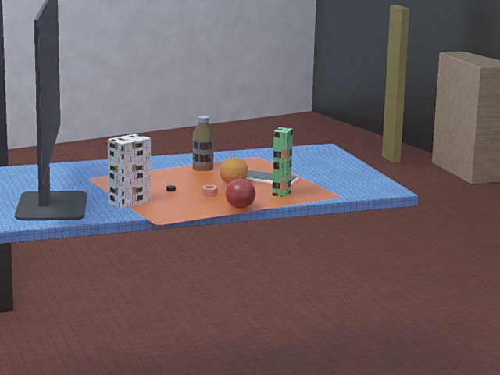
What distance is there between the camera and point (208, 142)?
3.381 metres

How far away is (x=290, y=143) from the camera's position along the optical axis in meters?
3.163

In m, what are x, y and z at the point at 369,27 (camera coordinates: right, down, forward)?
(0.683, -0.916, 6.950)

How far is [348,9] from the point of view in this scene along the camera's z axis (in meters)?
7.094

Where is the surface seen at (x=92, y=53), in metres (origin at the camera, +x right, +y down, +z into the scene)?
(-0.862, -0.733, 6.635)

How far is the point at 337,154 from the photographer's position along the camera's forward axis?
142.19 inches

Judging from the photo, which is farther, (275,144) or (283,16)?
(283,16)

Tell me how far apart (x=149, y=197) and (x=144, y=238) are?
208.0 cm

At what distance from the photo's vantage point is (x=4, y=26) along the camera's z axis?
6321 millimetres

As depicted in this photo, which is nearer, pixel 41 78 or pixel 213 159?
pixel 41 78

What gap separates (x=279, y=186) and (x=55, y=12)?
735 millimetres

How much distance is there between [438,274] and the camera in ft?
15.859

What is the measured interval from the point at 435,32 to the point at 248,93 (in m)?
1.297

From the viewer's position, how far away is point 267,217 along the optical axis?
3.093 m

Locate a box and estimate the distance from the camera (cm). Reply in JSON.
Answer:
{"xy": [282, 162], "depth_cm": 315.7}

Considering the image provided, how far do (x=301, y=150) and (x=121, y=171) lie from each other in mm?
784

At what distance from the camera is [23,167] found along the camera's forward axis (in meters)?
3.397

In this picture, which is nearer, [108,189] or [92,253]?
[108,189]
